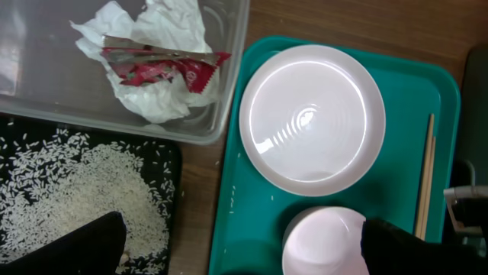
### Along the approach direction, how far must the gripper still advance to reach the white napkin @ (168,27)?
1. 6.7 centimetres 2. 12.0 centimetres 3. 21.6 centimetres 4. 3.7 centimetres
3

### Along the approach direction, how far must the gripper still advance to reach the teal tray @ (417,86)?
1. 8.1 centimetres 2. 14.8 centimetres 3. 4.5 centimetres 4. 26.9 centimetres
4

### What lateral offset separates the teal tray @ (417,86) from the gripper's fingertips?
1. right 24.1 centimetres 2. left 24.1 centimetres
1

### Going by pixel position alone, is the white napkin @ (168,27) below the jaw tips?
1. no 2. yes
1

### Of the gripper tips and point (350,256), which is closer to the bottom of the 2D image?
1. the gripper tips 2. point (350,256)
2

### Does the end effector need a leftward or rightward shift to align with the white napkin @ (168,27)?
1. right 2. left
2

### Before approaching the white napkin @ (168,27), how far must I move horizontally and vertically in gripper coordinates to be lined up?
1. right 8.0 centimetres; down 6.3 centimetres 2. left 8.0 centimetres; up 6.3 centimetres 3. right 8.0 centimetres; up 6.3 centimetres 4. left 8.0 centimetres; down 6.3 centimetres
2

